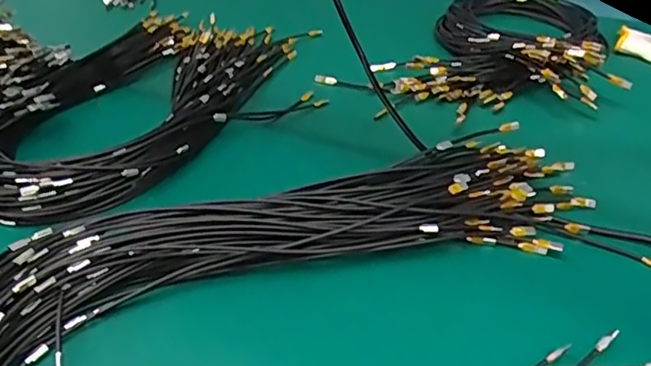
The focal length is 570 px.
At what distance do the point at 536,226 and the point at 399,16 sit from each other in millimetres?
505

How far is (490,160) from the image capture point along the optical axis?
590mm

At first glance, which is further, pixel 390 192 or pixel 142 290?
pixel 390 192

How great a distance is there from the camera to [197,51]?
84.0 centimetres

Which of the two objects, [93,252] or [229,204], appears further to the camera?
[229,204]

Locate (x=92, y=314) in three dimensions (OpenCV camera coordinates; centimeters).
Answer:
(-18.5, 10.4, 44.7)

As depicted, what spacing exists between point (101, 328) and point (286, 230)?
0.168 metres

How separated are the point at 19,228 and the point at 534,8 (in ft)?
2.873

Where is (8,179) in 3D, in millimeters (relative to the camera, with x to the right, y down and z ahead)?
(-312, -3, 554)

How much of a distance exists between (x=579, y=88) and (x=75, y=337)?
636mm

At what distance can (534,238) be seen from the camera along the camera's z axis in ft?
1.708

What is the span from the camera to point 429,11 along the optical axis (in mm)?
963

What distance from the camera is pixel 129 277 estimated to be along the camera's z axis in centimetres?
46.3

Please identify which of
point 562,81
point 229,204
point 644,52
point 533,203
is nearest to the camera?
point 229,204

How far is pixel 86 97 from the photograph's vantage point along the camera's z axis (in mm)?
740

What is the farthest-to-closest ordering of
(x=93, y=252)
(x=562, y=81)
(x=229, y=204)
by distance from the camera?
(x=562, y=81) > (x=229, y=204) > (x=93, y=252)

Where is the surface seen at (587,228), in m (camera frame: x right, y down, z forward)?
(0.241, 0.042, 0.538)

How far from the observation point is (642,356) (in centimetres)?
42.6

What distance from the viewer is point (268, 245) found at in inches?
19.15

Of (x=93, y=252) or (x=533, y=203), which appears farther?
(x=533, y=203)

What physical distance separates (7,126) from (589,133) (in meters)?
0.669

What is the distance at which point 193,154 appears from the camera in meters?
0.631

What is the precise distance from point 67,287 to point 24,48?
538mm
